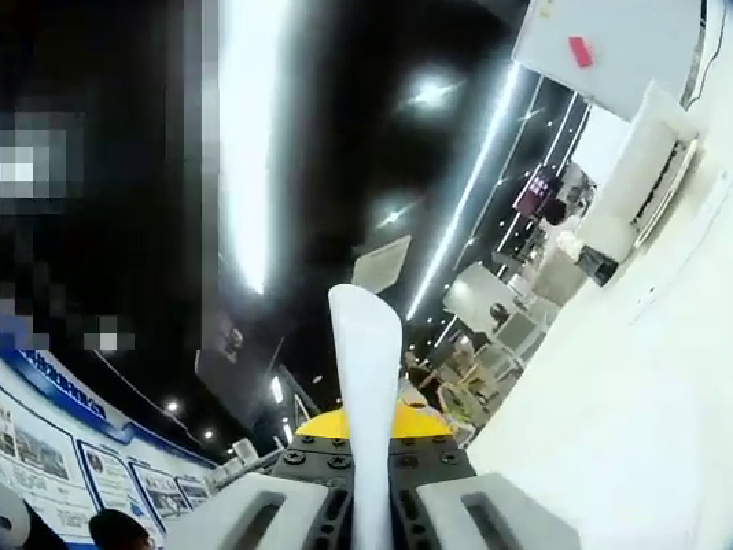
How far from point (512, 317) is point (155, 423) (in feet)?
14.925

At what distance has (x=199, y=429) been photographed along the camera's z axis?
337.6 cm

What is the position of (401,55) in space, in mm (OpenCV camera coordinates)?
(307, -1998, 2060)

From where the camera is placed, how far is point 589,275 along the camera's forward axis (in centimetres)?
56.5

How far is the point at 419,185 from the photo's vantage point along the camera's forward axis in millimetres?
3254

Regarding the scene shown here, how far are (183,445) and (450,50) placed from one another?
6257 mm

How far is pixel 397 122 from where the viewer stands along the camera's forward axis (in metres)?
2.539

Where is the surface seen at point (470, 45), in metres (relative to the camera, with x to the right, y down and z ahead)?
(1.139, -2.567, 2.317)

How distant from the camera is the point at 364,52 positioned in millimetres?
1883

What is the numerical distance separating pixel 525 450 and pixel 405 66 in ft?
9.431

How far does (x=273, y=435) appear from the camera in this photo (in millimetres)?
3812

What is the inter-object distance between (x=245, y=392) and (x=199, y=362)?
0.907 feet

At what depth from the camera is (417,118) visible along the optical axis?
263.4cm

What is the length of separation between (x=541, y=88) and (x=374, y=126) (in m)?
3.646

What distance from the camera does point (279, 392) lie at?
4.075 m

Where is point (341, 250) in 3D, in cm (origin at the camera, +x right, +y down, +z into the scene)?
(-27.4, -26.7, 311.4)

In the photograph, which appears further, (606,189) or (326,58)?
(326,58)

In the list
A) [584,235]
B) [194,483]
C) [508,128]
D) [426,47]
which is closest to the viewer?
[584,235]

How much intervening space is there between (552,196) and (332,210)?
2.264 m

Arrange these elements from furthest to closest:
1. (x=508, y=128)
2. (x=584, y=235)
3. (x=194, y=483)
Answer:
(x=508, y=128) > (x=194, y=483) > (x=584, y=235)

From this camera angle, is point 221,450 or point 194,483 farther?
point 221,450

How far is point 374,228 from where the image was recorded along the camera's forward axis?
127.04 inches

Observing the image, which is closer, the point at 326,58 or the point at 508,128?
the point at 326,58
